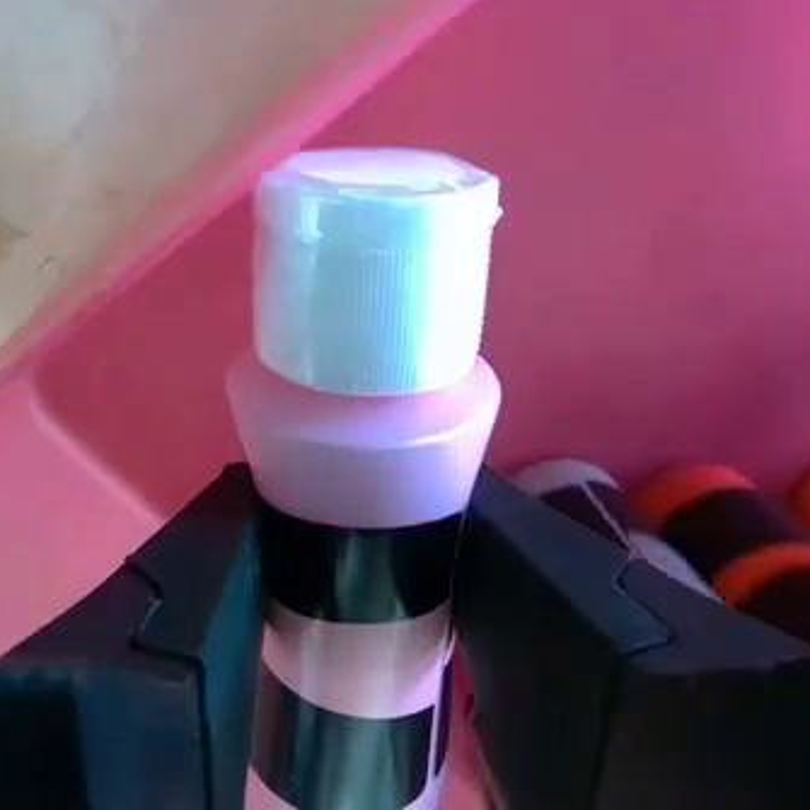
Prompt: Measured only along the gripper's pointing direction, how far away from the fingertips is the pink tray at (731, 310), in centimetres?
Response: 6.1 centimetres

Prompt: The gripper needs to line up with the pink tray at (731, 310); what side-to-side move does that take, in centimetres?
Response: right 8.0 centimetres

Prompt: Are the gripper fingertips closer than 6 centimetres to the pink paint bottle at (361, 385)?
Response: yes

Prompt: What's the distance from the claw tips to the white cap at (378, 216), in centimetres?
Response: 4.6 centimetres

